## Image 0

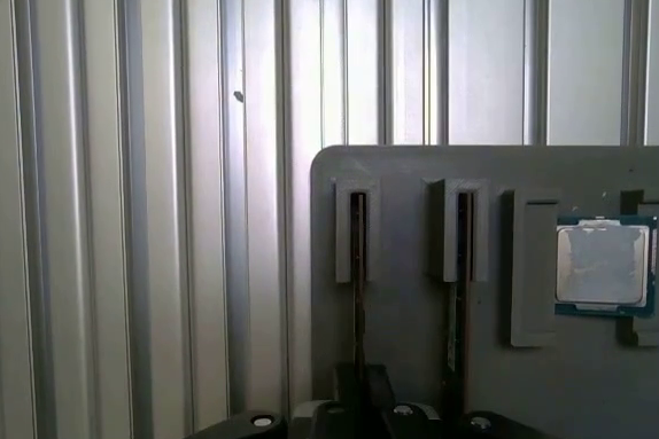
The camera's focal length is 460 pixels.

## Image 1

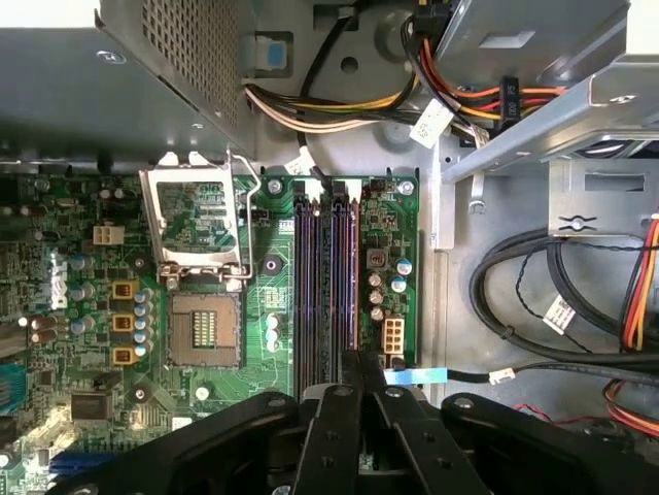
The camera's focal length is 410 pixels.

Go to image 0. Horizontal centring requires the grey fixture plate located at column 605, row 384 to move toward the left.
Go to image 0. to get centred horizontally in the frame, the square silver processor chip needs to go left.
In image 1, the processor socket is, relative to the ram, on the left.
